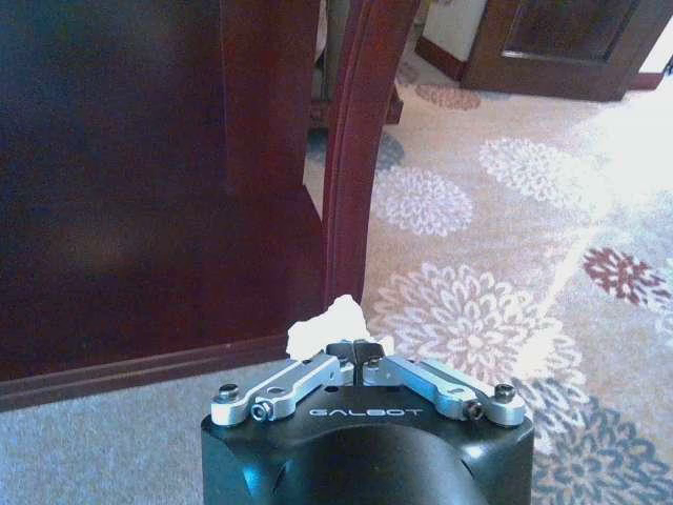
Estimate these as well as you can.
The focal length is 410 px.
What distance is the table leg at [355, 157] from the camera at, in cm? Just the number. 57.5
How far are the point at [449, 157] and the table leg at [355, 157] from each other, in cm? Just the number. 93.1
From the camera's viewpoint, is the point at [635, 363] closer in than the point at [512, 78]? yes
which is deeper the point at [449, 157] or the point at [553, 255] point at [449, 157]
